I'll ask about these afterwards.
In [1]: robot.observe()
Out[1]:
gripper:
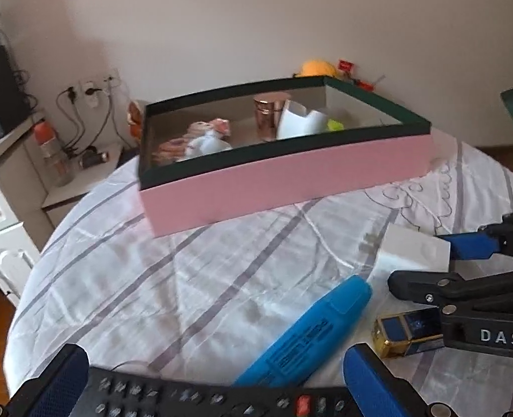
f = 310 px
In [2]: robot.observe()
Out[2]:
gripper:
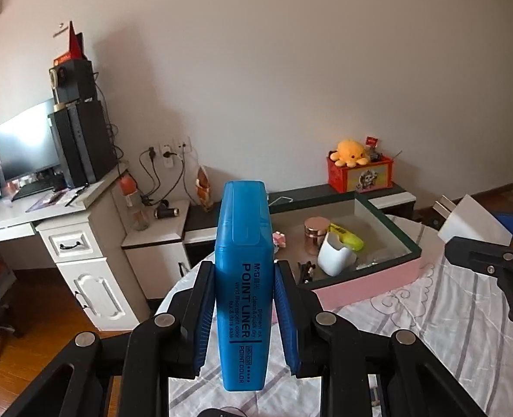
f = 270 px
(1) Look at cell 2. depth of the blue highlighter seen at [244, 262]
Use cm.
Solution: About 10.3 centimeters.
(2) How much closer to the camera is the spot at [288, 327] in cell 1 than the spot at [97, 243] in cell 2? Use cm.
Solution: 74.7 centimeters.
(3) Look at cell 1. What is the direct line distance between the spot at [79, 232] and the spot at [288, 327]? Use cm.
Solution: About 21.3 centimeters.
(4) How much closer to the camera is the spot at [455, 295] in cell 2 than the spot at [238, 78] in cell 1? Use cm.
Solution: 97.6 centimeters.
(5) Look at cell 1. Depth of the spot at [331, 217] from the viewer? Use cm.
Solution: About 24.3 centimeters.
